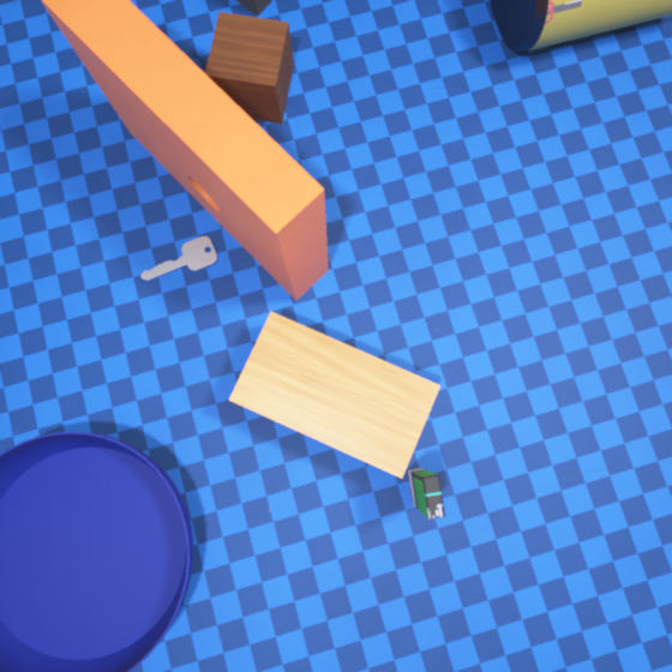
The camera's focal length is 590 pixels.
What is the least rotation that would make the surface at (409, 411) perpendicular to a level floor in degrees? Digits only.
90
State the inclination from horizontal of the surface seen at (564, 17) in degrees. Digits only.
74
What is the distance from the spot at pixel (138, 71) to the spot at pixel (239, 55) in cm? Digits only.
10
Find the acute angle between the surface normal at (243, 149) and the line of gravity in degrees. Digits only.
0
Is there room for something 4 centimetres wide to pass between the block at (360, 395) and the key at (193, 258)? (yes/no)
yes
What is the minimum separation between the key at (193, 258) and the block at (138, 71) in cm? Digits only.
1
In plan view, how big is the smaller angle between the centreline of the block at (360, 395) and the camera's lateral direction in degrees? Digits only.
24
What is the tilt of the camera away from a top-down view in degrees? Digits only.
10
